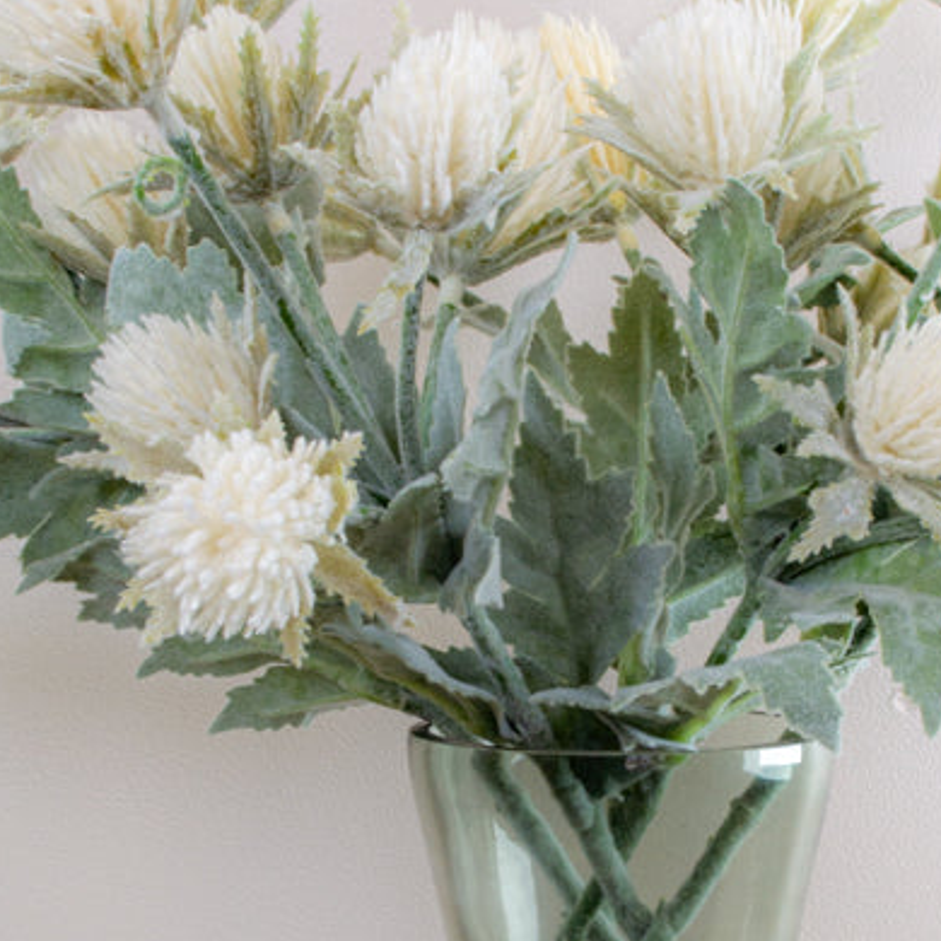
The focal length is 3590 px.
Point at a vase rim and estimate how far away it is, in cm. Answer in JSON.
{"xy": [640, 751], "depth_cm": 75.8}
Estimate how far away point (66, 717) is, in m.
0.96
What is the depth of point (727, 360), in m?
0.72
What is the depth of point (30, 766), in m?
0.96
